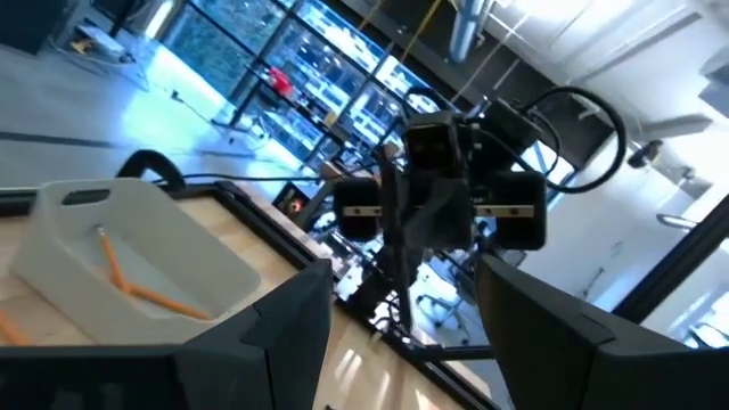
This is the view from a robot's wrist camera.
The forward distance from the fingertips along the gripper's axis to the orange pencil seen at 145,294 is 0.24 m.
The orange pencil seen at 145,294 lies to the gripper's left.
